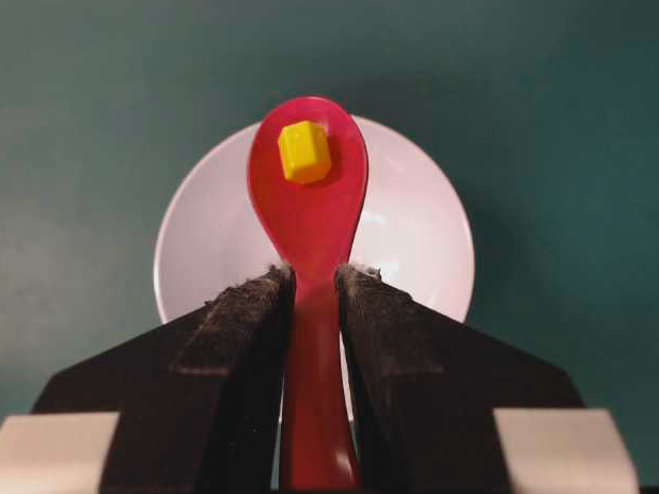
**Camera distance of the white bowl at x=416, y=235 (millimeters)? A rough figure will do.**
378 millimetres

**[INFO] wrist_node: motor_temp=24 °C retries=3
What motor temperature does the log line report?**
The log line reports a motor temperature of 24 °C.

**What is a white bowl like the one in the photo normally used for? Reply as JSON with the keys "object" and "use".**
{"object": "white bowl", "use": "holding or serving food"}

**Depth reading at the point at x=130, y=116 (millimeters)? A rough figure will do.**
439 millimetres

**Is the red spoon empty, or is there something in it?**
The spoon has a small yellow block in it.

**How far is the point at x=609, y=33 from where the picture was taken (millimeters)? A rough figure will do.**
429 millimetres

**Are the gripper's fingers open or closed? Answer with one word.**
Closed

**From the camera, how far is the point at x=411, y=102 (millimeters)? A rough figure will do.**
426 millimetres

